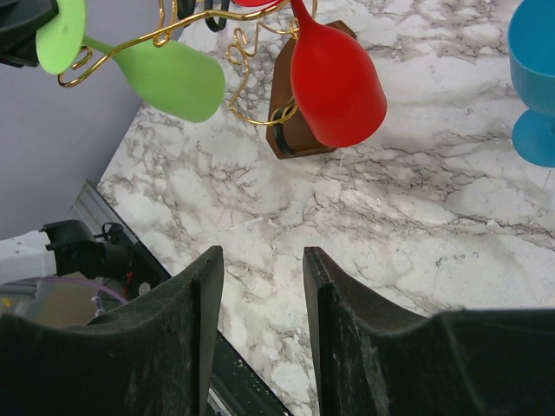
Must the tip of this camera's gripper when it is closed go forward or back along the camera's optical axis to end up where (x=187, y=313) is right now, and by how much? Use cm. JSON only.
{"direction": "back", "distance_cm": 6.5}

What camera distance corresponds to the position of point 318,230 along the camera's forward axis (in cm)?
45.4

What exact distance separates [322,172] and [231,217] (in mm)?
164

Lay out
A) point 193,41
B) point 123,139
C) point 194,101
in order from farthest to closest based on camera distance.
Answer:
point 123,139 → point 193,41 → point 194,101

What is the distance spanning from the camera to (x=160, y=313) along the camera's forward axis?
7.8 centimetres

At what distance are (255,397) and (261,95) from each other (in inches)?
18.02

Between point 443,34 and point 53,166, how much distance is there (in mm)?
793

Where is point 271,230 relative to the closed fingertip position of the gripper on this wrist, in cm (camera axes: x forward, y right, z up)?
(34.6, -0.4, -1.1)

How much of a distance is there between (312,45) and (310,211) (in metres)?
0.24

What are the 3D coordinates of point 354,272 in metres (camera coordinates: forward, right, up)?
(0.415, 0.091, -0.076)

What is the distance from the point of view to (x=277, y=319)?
45.4cm

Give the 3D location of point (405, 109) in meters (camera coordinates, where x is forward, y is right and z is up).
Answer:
(0.433, 0.161, 0.127)

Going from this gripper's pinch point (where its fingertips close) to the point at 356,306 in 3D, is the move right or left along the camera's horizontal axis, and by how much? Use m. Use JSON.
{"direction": "right", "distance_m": 0.025}

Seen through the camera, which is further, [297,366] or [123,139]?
[123,139]

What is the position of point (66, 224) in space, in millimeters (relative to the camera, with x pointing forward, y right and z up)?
(556, -350, -25)

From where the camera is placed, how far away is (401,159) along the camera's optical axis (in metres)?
0.42

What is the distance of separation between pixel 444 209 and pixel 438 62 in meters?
0.19

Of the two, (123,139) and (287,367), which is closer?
(287,367)

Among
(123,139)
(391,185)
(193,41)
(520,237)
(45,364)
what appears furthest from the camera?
(123,139)

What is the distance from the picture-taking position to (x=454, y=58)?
0.41 meters

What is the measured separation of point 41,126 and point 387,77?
684mm

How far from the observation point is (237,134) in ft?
1.92

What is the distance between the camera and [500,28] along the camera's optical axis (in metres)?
0.40

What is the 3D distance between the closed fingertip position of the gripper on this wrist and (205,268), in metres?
0.04

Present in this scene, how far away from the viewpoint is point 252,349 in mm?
462

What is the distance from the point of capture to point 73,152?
2.511ft
